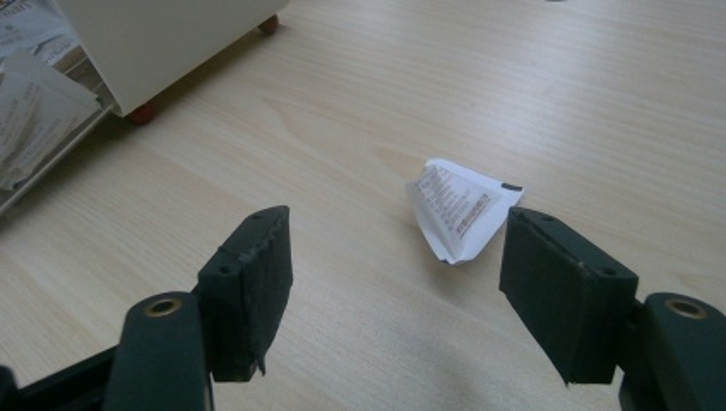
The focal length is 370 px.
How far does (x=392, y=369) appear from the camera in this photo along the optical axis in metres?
0.13

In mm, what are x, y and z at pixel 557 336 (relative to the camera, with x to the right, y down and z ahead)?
(40, 27, 76)

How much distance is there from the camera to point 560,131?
0.690 ft

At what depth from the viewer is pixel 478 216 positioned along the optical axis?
16.4 centimetres

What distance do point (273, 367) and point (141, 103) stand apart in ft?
0.53

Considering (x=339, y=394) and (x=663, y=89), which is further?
(x=663, y=89)

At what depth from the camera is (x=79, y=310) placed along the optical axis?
149 mm

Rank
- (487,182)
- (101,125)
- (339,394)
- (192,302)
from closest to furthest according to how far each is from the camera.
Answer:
(192,302), (339,394), (487,182), (101,125)

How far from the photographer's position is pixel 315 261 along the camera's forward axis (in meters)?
0.16

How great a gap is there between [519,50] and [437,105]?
91 millimetres

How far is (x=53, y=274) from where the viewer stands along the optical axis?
0.524 ft

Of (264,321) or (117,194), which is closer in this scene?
(264,321)

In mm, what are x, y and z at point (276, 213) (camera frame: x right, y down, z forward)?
(-22, 2, 94)

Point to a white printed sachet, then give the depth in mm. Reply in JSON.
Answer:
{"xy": [459, 208], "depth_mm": 162}

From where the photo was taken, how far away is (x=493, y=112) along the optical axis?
22.1cm

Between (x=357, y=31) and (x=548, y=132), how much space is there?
16.2 cm

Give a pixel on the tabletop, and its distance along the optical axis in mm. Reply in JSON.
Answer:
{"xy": [600, 103], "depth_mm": 225}

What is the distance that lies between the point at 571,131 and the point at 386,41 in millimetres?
143

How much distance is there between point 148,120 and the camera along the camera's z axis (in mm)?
221
